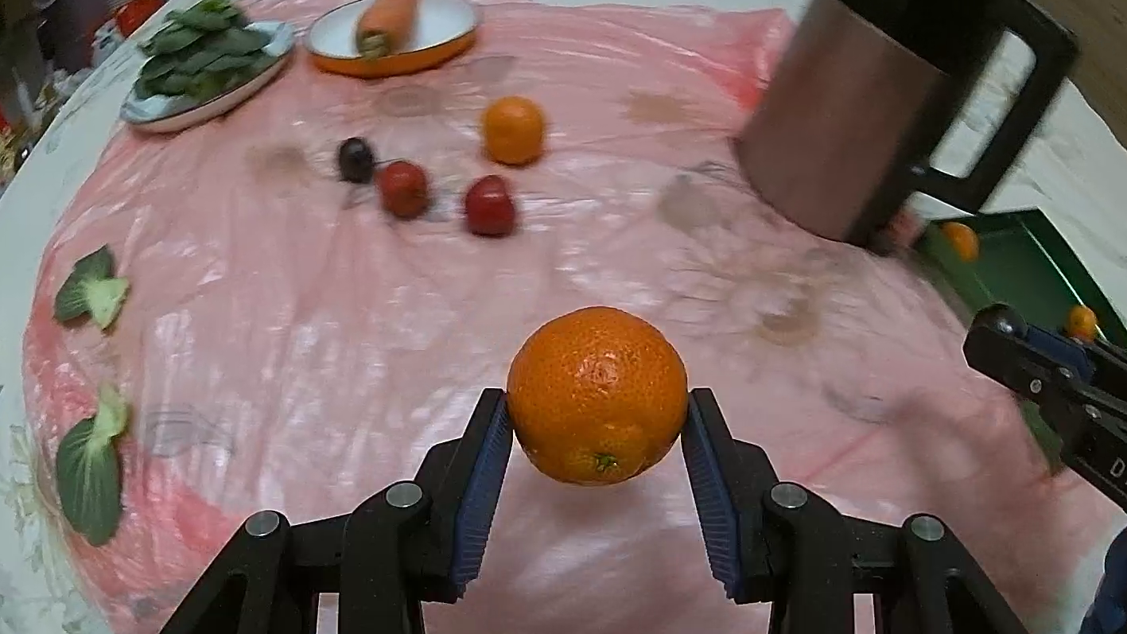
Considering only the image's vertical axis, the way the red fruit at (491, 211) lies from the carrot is down.
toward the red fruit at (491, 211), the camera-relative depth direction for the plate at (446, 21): closer
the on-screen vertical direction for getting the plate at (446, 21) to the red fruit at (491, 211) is down
